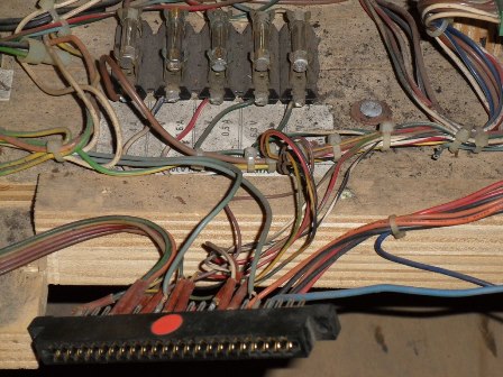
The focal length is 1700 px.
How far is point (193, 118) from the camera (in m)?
0.672
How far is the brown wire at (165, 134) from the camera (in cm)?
66.5
